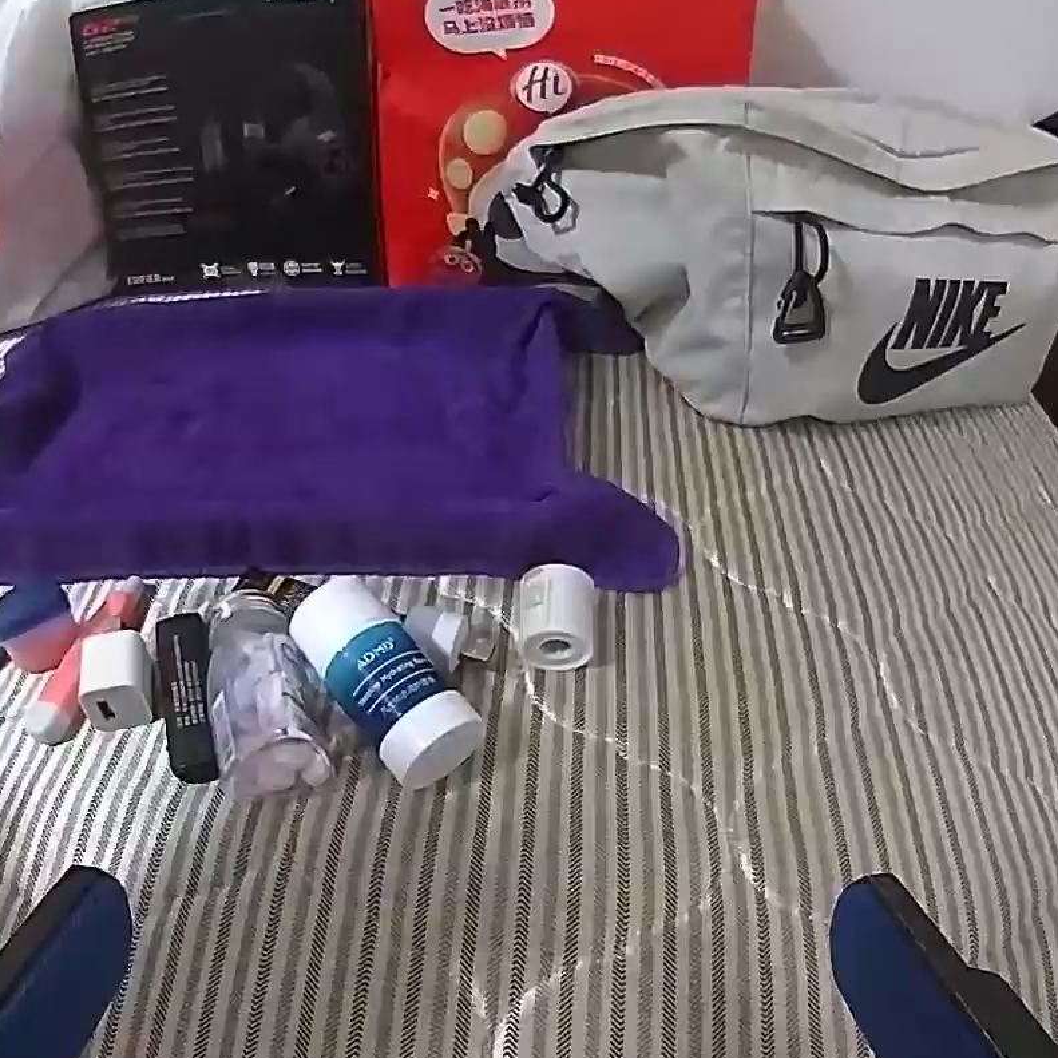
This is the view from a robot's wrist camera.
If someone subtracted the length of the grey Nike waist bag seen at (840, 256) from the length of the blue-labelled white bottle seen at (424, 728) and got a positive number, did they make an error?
Yes.
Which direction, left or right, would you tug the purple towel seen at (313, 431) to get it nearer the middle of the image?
Right.
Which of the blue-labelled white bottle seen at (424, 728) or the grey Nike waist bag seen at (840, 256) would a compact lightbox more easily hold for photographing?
The blue-labelled white bottle.
